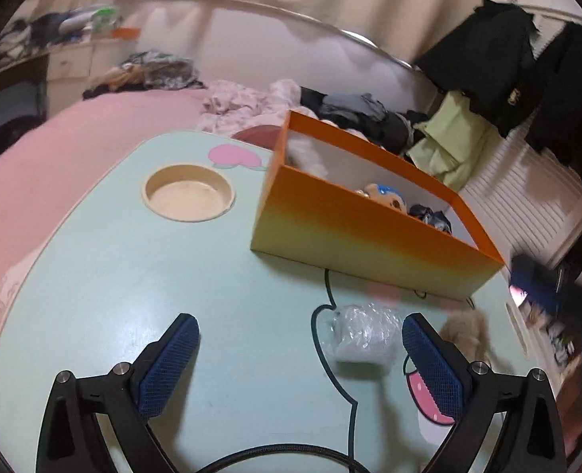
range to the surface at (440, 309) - 20 centimeters
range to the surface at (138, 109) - 72 centimeters
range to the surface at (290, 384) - 11 centimeters
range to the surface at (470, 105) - 73 centimeters
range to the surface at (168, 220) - 16 centimeters
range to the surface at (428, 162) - 99 centimeters
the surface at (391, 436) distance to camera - 10 centimeters
